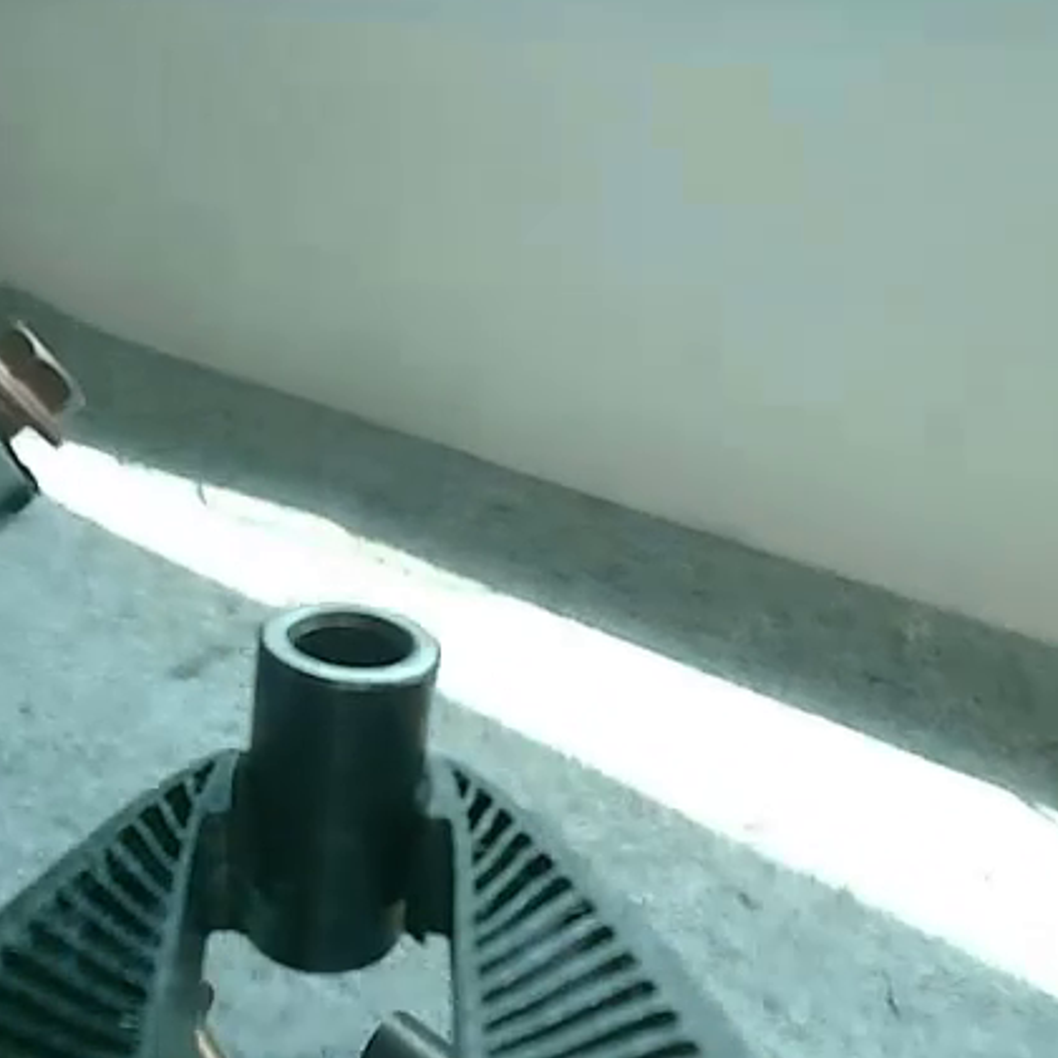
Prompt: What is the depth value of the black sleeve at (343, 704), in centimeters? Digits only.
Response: 10.8

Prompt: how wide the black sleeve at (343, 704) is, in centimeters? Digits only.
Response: 1.7

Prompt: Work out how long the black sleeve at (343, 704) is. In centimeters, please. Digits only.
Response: 3.8

